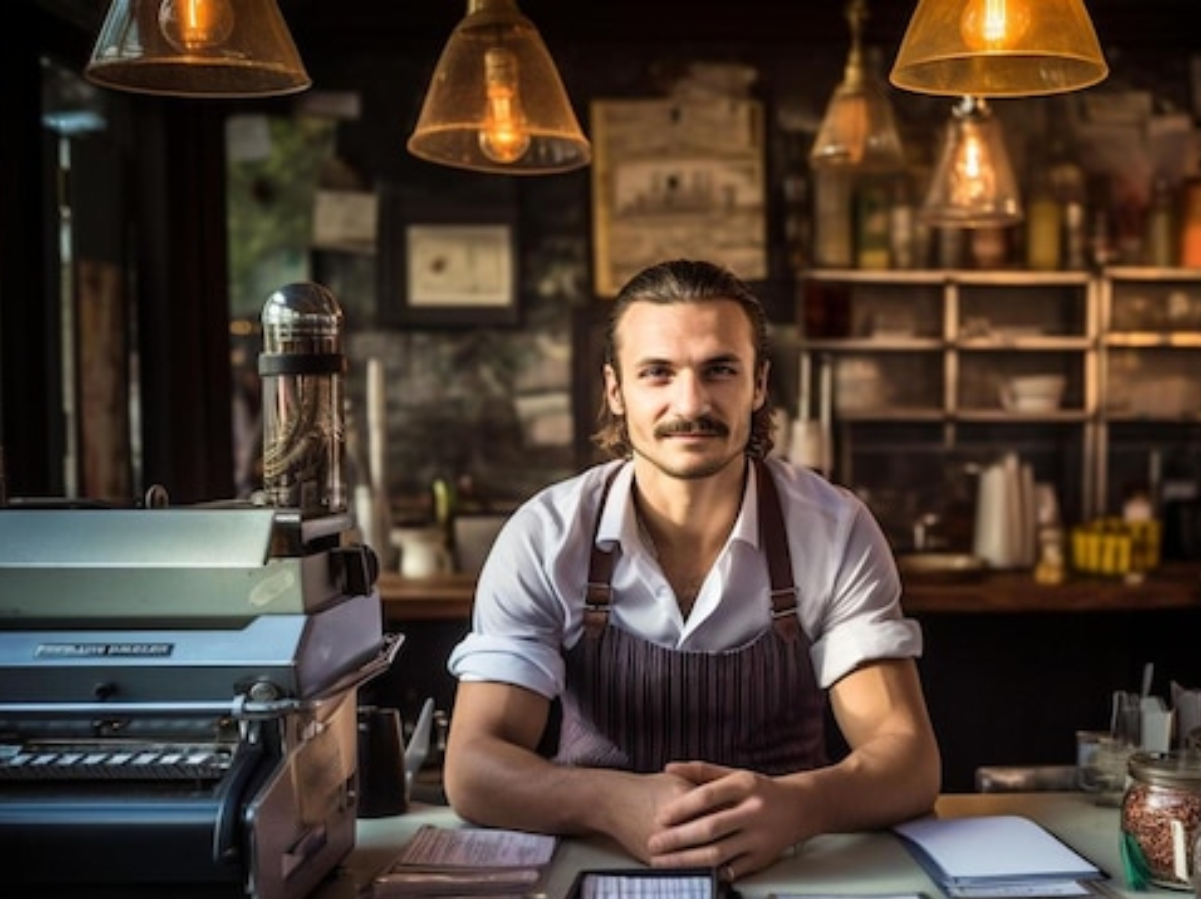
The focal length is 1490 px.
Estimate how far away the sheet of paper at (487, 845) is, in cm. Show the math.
Edge pixels: (403, 848), (557, 847)
Real size ≈ 21.3 cm
Size in the image = sqrt((557 - 403)^2 + (848 - 847)^2) = 154 px
Depth = focal length * real size / size in the image = 1490 * 21.3 / 154 = 206.1 cm
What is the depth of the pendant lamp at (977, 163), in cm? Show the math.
Edge pixels: (971, 96), (971, 229)
Real size ≈ 38.1 cm
Size in the image = 229 - 96 = 133 px
Depth = focal length * real size / size in the image = 1490 * 38.1 / 133 = 426.8 cm
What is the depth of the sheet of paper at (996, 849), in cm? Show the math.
Edge pixels: (894, 828), (1099, 875)
Real size ≈ 28.5 cm
Size in the image = sqrt((1099 - 894)^2 + (875 - 828)^2) = 210 px
Depth = focal length * real size / size in the image = 1490 * 28.5 / 210 = 202.2 cm
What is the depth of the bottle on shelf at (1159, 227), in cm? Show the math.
Edge pixels: (1161, 177), (1161, 266)
Real size ≈ 34.6 cm
Size in the image = 266 - 177 = 89 px
Depth = focal length * real size / size in the image = 1490 * 34.6 / 89 = 579.3 cm
